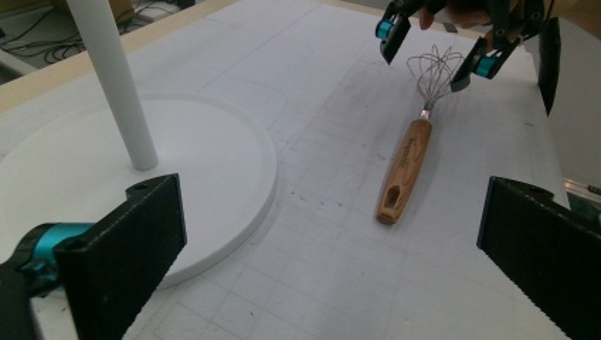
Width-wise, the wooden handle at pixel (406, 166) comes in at 2 centimeters.
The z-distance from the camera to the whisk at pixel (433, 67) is 44 centimeters.
